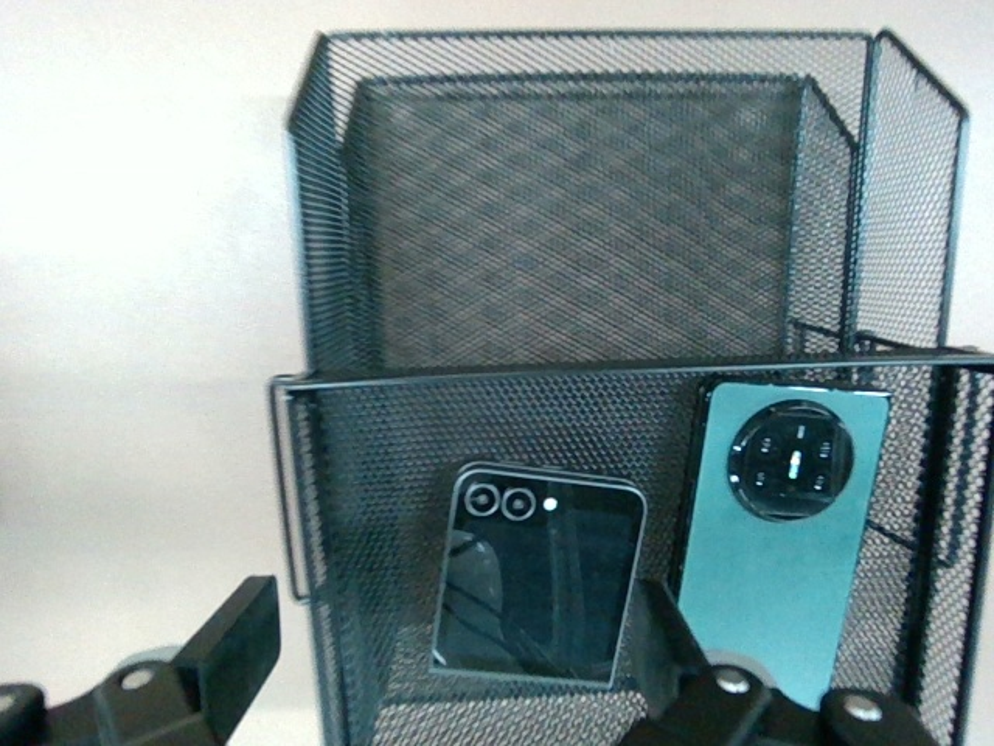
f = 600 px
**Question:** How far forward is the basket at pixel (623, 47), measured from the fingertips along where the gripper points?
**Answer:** Approx. 14.2 centimeters.

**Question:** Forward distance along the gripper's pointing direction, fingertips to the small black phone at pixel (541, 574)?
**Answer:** Around 5.9 centimeters to go.

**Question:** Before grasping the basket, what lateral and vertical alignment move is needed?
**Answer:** Just 7.0 centimeters to the right and 20.0 centimeters up.

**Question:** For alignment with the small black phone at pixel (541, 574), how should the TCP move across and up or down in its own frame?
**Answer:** To line the gripper up with the small black phone at pixel (541, 574) in its own frame, it should move 2.6 centimeters to the right and 2.2 centimeters down.

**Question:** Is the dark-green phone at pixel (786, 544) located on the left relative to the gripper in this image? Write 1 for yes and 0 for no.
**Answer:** 0

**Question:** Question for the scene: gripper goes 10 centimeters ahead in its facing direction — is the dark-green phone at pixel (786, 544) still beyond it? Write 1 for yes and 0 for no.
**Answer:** 0

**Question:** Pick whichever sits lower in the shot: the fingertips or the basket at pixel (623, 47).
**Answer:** In the shot, the fingertips appear lower than the basket at pixel (623, 47).

